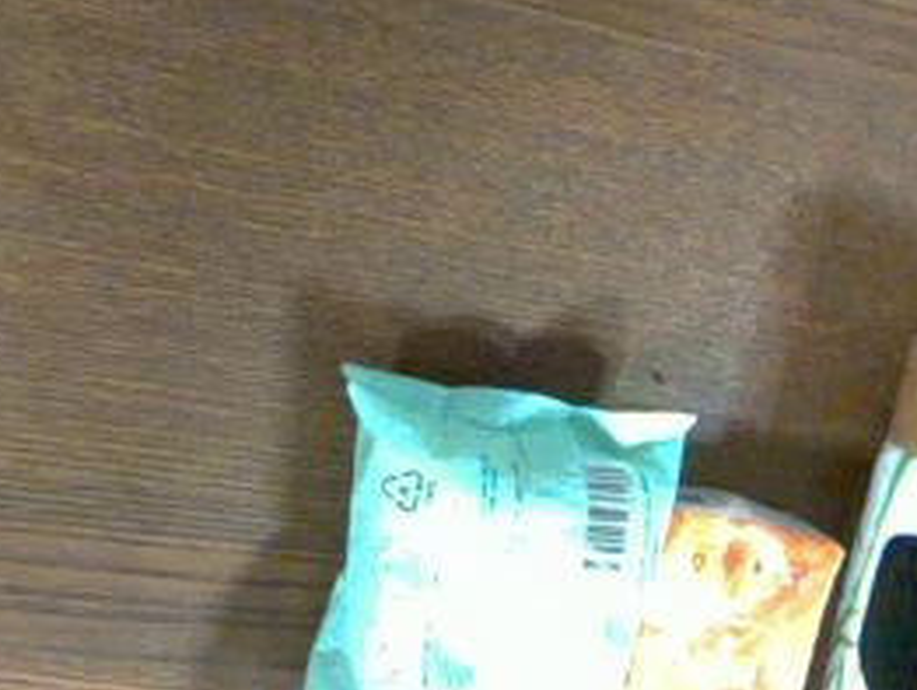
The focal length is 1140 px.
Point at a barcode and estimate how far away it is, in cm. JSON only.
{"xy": [607, 534], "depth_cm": 24.9}
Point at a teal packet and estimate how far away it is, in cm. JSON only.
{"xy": [512, 485], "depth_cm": 24.7}
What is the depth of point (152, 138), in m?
0.27
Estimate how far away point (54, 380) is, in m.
0.27
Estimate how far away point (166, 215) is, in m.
0.27
